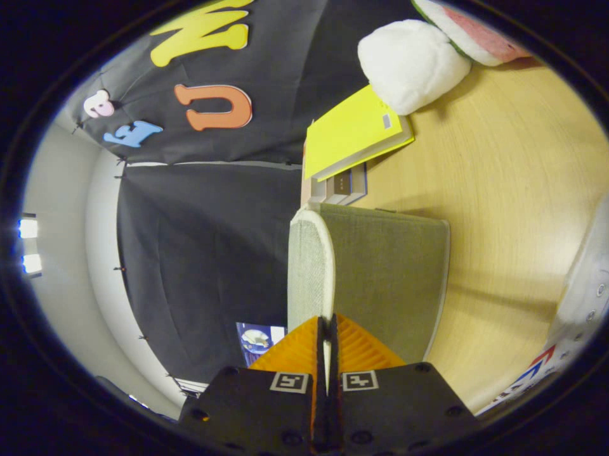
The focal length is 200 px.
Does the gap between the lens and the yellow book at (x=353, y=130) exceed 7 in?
Yes.

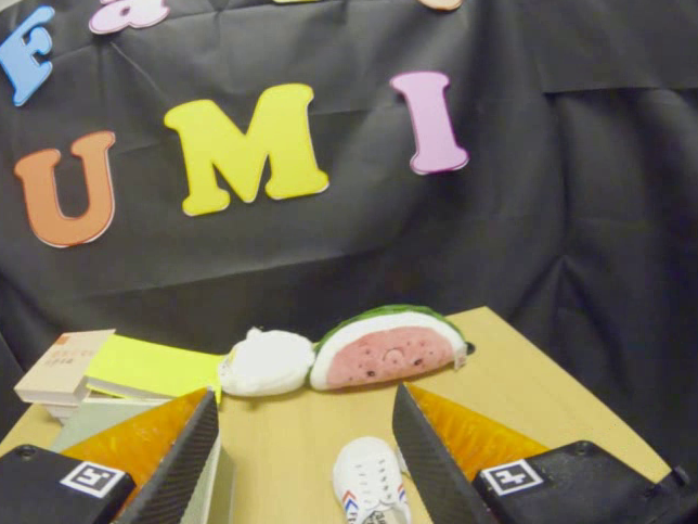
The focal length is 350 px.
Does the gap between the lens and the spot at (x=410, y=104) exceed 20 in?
Yes.

